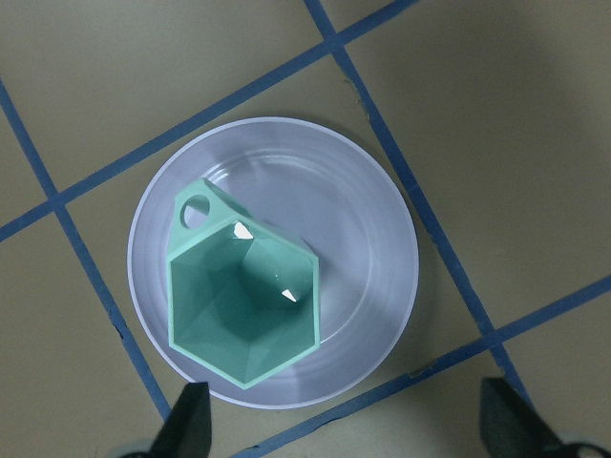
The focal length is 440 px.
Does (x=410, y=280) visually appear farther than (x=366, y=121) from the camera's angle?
No

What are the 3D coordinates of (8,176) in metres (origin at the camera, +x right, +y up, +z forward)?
(-0.232, 0.042, 0.342)

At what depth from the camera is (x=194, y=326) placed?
247mm

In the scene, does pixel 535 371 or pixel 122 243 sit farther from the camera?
pixel 122 243

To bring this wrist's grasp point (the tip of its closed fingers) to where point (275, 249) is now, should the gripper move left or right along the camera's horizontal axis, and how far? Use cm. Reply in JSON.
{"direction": "left", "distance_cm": 3.6}

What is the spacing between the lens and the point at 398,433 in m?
0.322

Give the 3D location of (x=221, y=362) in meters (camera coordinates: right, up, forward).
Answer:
(-0.046, -0.069, 0.233)

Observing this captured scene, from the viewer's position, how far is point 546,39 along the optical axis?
11.82 inches

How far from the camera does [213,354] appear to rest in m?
0.237

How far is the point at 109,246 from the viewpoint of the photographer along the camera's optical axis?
337 mm

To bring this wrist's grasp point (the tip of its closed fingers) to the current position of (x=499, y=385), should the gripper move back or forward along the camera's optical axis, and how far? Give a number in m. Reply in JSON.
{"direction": "back", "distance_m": 0.025}

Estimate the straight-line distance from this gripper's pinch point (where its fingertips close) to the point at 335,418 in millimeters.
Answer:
184

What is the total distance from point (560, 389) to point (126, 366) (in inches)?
12.52

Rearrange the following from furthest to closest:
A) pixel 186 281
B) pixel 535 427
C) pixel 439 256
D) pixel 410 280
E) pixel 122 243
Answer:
pixel 122 243 > pixel 439 256 > pixel 410 280 > pixel 186 281 > pixel 535 427

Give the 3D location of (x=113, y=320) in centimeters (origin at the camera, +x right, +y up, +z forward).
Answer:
(-14.9, -6.9, 33.9)

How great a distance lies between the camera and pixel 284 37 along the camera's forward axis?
1.042 ft

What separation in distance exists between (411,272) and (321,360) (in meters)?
0.091

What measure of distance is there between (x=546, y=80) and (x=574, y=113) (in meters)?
0.029

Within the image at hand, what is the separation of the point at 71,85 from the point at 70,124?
0.029 m

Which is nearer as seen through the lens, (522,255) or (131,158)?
(522,255)

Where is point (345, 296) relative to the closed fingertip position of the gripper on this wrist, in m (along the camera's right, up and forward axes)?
(0.014, 0.011, 0.154)

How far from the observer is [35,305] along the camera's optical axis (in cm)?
34.4

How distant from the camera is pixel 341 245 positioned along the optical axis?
1.027 feet

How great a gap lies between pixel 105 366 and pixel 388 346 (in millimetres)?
217

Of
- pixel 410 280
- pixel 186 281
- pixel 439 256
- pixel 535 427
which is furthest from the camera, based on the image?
pixel 439 256

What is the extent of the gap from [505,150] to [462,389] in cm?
17.2

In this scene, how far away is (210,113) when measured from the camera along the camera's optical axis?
325mm
